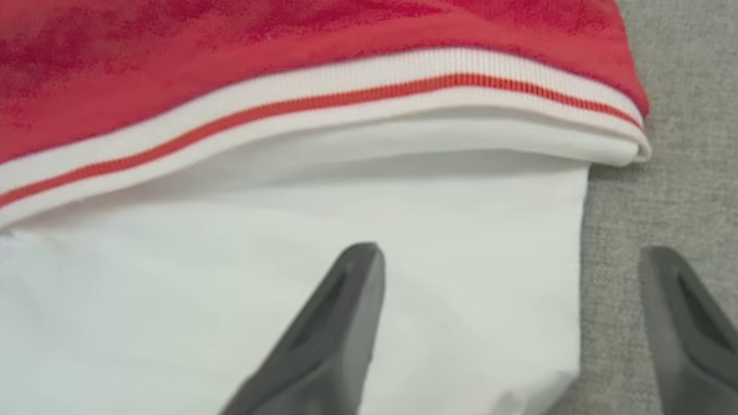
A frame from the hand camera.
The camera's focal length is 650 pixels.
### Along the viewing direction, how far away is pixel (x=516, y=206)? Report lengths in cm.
Around 14.2 cm

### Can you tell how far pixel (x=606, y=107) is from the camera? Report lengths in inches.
Around 5.6 in

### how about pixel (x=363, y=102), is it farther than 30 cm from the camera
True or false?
False

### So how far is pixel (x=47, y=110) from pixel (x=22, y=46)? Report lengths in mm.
Around 19 mm

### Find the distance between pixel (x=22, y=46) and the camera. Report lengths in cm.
Around 18.0 cm

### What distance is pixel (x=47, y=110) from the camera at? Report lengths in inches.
Around 7.0 in

